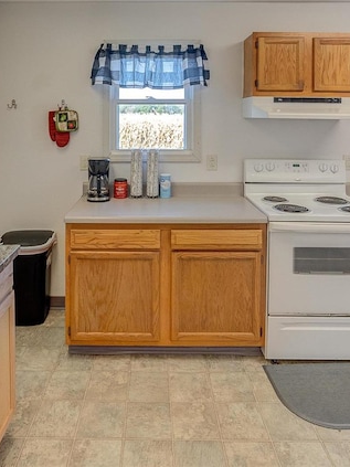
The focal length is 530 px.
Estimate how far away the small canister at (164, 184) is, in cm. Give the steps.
Opposite edges: (165, 173), (165, 198)
True span ≈ 17.8 cm
Span in the image = 198 - 173 = 25 px
Distance = focal length × true span / span in the image = 530 × 17.8 / 25 = 377.4 cm
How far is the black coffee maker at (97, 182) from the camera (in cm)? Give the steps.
Opposite edges: (98, 157), (98, 201)
True span ≈ 30.1 cm
Span in the image = 201 - 157 = 44 px
Distance = focal length × true span / span in the image = 530 × 30.1 / 44 = 362.6 cm
